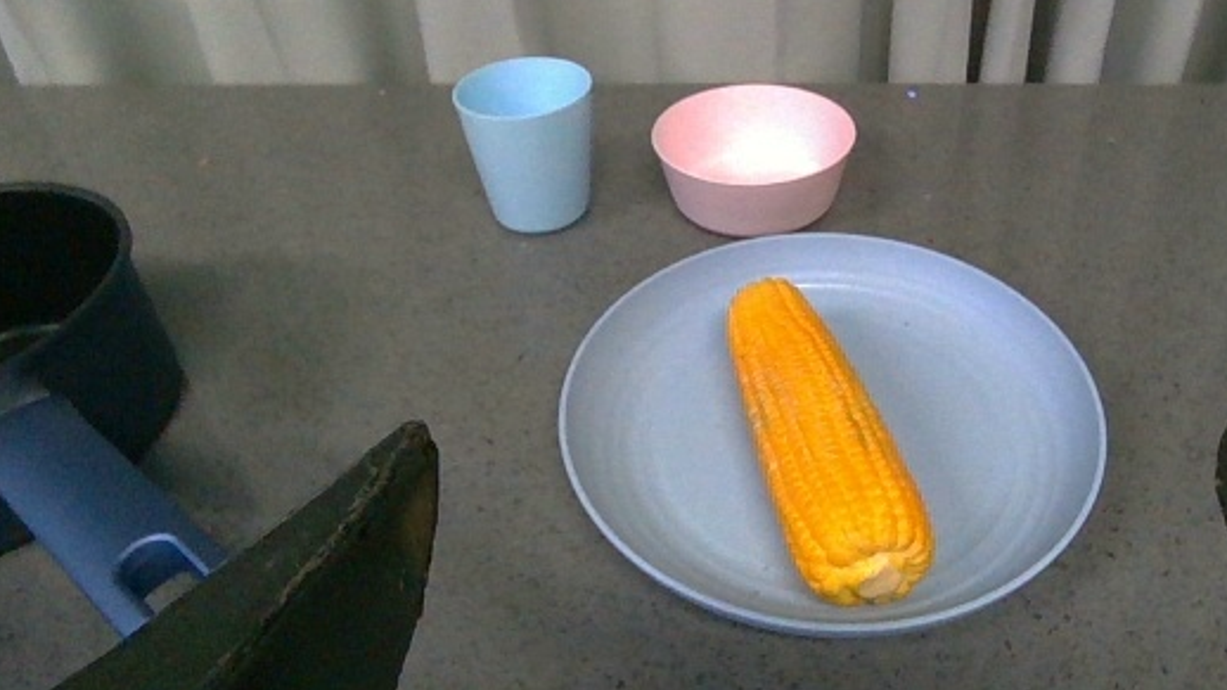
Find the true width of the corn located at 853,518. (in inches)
That'd be about 1.9 inches.
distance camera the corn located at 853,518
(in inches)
Around 13.0 inches.
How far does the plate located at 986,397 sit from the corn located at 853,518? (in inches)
Roughly 5.0 inches in a straight line.
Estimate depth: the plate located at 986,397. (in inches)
16.9 inches or so.
